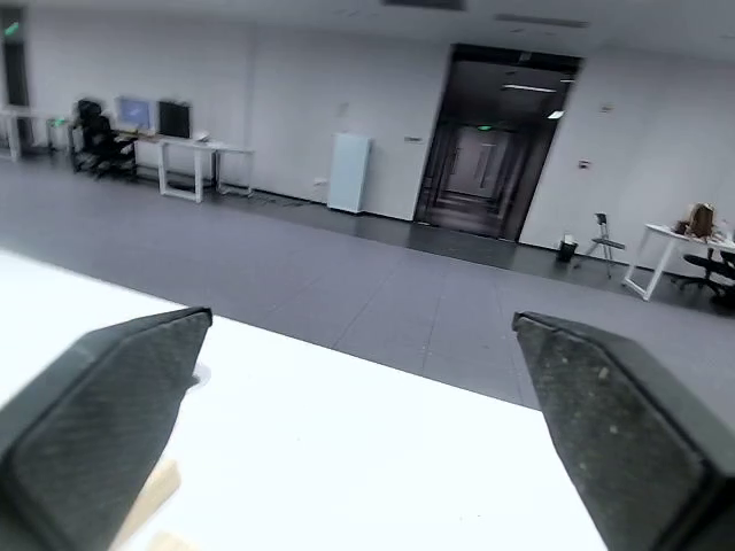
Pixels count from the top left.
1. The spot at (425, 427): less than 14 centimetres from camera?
No
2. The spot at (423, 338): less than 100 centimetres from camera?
No
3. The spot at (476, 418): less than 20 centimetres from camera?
No
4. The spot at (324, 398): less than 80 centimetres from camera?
Yes
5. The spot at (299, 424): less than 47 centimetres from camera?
Yes
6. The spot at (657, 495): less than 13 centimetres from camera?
Yes
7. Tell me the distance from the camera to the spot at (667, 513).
Roughly 7.0 centimetres.
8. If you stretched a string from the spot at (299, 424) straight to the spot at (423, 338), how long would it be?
Best guess: 136.9 centimetres.
